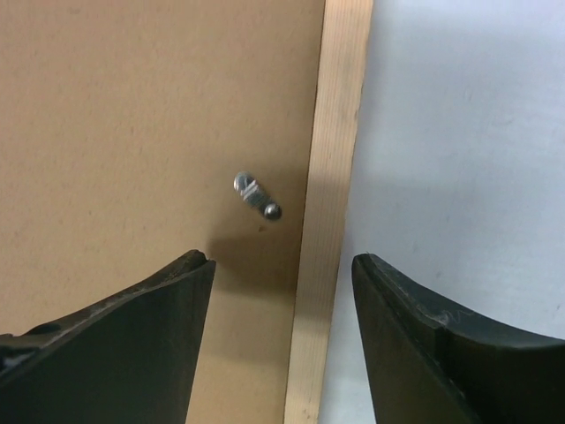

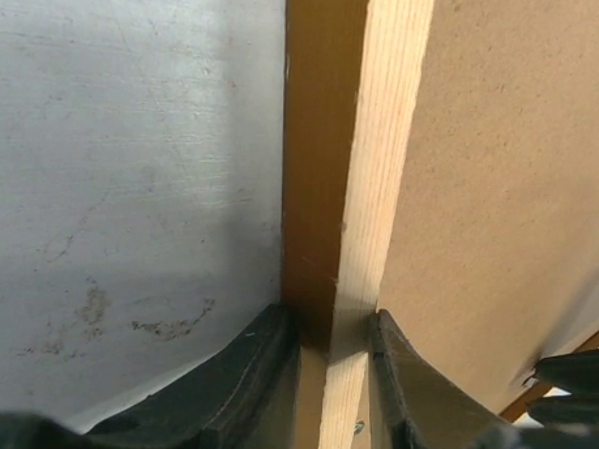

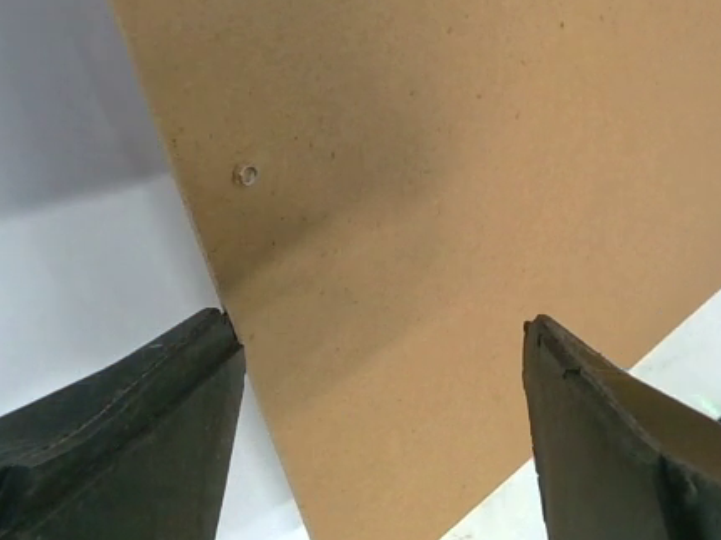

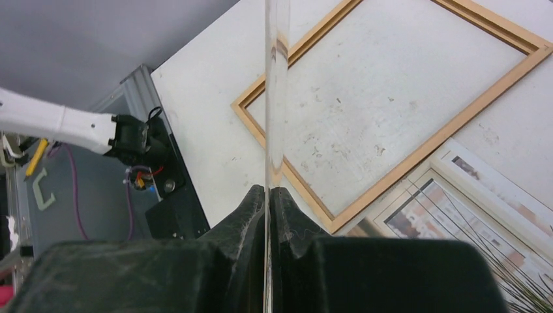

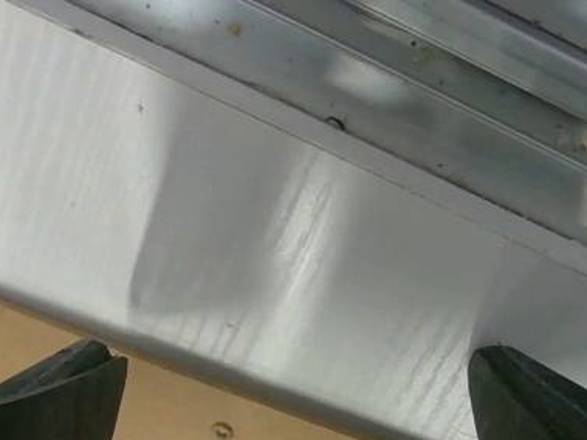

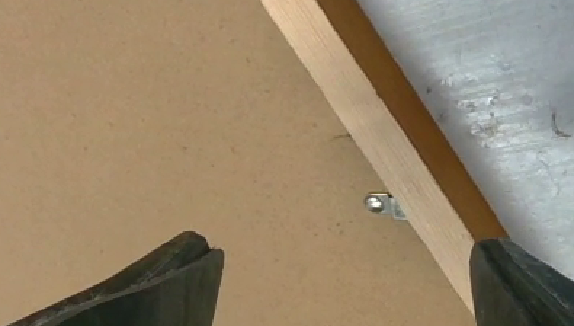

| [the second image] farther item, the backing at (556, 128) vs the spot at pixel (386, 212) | The backing at (556, 128) |
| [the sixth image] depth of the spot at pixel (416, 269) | 8.3 inches |
